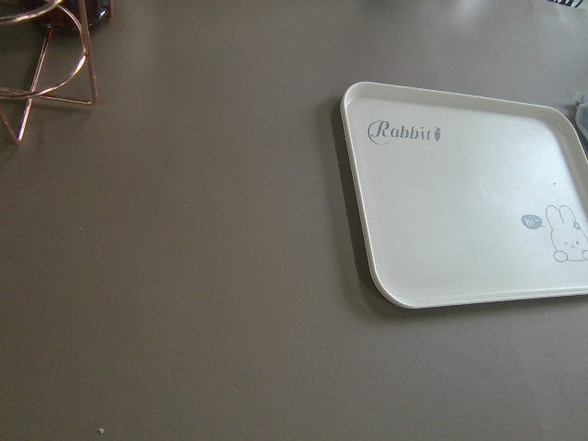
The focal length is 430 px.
does the camera sit more than 0.2 meters from the spot at (384, 403)
a: Yes
b: No
Answer: a
Distance from camera to the spot at (243, 355): does it exceed 0.74 meters?
a: Yes
b: No
Answer: b
What depth does the camera see the spot at (425, 15) at?
a: 0.506 meters
b: 0.820 meters
Answer: a
Which is closer: the spot at (18, 26), the spot at (498, 262)?
a: the spot at (18, 26)
b: the spot at (498, 262)
Answer: a
the depth at the spot at (10, 288)?
a: 0.268 meters
b: 0.137 meters
Answer: a
Give me the depth of the spot at (98, 132).
a: 0.324 meters
b: 0.086 meters
c: 0.167 meters
Answer: a
Now find how far the spot at (18, 26) is from the spot at (10, 288).
a: 2.014 meters
b: 0.209 meters
c: 0.445 meters
d: 0.947 meters
Answer: b
